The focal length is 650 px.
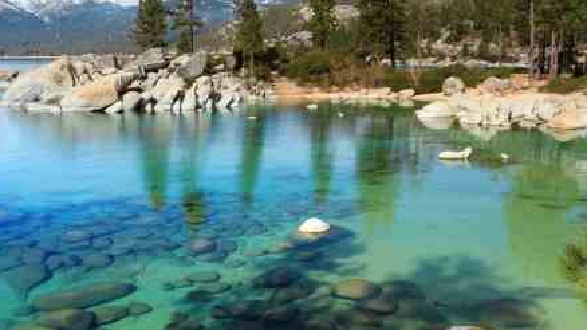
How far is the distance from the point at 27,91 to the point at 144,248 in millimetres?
43651

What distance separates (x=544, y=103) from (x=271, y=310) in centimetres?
3381

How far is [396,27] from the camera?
230 feet

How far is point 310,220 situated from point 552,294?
6.27 m

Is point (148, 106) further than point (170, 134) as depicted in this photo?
Yes

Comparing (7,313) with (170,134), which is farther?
(170,134)

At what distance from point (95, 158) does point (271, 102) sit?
1240 inches

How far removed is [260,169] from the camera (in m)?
25.4

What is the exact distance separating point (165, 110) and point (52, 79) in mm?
11540

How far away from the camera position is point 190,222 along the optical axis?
56.3ft

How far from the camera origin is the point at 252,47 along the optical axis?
231ft

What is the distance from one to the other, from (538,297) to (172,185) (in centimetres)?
1352

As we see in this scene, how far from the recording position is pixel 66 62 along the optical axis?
5692 cm

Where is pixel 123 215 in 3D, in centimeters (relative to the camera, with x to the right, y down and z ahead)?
(-463, 137, 1789)

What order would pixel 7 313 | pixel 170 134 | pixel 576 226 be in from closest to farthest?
1. pixel 7 313
2. pixel 576 226
3. pixel 170 134

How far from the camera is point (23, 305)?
1132 cm

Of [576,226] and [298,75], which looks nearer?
[576,226]

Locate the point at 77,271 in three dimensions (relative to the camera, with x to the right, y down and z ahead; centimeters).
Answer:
(-432, 212, 1308)

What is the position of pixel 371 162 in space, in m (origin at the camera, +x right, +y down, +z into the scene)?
(3.22, -0.09, 26.93)

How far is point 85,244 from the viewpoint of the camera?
1498 centimetres

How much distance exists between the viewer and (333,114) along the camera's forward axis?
46756mm

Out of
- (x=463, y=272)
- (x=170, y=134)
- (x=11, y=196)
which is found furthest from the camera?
(x=170, y=134)

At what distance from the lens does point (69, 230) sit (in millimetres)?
16276
